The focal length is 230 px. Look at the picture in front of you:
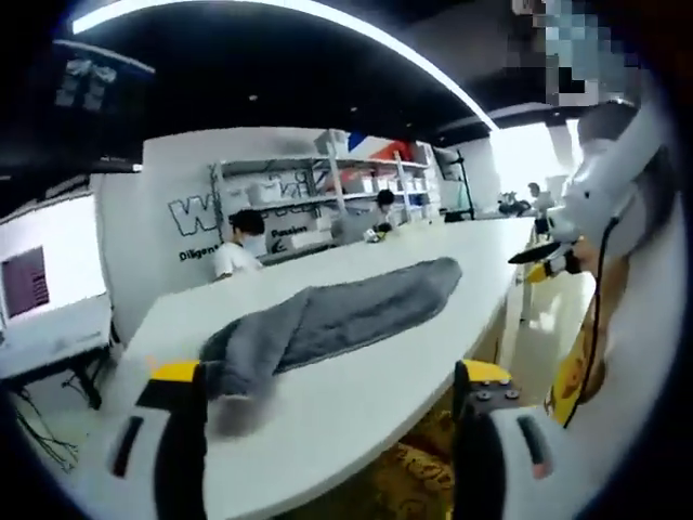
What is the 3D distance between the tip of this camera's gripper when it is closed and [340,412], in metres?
0.131

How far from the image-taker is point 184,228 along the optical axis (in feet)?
8.706

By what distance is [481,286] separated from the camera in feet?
1.470

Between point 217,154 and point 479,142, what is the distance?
20.816ft

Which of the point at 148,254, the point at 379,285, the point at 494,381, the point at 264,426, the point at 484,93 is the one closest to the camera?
the point at 494,381

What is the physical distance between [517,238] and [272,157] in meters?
3.037

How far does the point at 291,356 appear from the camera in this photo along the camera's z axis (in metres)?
0.310

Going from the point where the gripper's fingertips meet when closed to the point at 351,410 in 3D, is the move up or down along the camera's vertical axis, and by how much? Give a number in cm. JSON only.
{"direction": "down", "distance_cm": 10.5}

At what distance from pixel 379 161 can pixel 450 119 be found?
2844 millimetres

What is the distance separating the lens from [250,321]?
1.255ft

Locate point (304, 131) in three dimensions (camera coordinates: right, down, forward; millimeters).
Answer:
(-745, -2611, 4057)

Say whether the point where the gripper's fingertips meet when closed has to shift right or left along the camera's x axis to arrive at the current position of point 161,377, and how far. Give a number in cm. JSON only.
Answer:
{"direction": "left", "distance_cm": 8.1}

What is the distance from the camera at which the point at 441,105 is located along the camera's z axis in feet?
13.554

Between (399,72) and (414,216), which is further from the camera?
(414,216)

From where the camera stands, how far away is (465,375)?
0.292 feet

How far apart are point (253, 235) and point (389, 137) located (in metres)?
5.300

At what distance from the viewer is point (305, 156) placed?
3270 mm

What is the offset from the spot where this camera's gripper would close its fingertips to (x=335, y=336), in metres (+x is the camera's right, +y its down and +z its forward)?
(-0.008, 0.071, 0.230)

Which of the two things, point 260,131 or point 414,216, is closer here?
point 260,131

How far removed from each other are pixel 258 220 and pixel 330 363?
157.6 centimetres

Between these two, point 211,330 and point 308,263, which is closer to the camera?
point 211,330

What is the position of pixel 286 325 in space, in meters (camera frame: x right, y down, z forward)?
(-0.100, 0.117, 0.392)

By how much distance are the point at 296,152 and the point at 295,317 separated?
4.198 metres

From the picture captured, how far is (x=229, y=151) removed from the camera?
3047 mm

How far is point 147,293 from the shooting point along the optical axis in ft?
7.006

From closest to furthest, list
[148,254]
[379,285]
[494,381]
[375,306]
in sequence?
[494,381]
[375,306]
[379,285]
[148,254]

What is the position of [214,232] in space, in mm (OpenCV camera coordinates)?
(-1866, -417, 2980)
